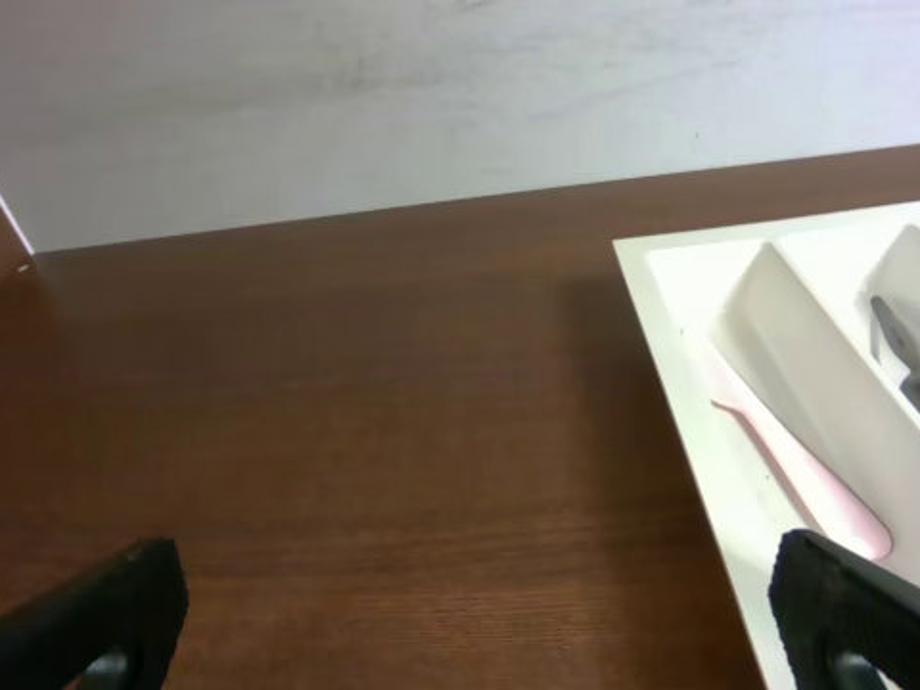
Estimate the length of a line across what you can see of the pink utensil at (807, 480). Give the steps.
Real size ≈ 12.3 cm
Opposite edges: (711, 379), (880, 556)
Size in pixels = √((880 - 711)² + (556 - 379)²) = 245 px
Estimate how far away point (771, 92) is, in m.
0.55
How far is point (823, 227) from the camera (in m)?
0.38
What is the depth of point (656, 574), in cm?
26.4
